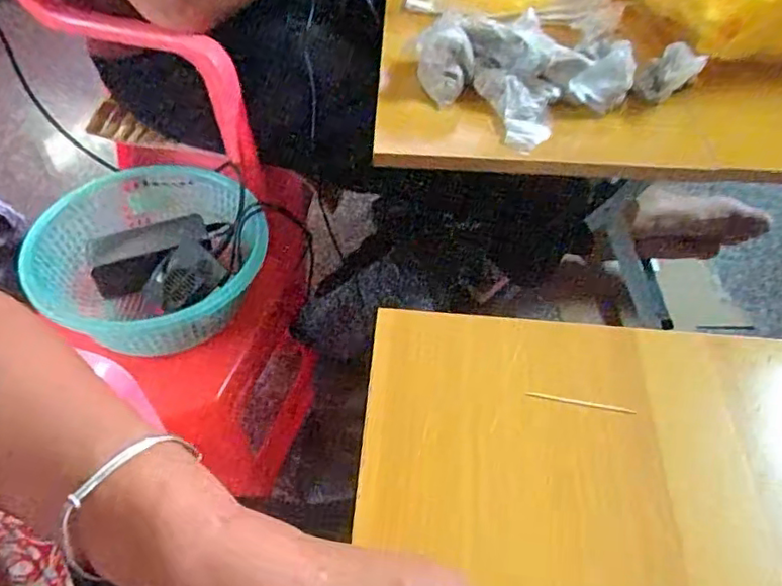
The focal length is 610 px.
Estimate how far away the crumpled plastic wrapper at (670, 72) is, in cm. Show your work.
Endpoints: (637, 98), (695, 52)
Physical span ≈ 6.8 cm
Apparent span = √((695 - 637)² + (98 - 52)²) = 74 px
Distance = focal length · physical span / apparent span = 610 · 6.8 / 74 = 56.1 cm
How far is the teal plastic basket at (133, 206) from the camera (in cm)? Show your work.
Endpoints: (17, 261), (264, 261)
Physical span ≈ 27.0 cm
Apparent span = 264 - 17 = 247 px
Distance = focal length · physical span / apparent span = 610 · 27.0 / 247 = 66.7 cm
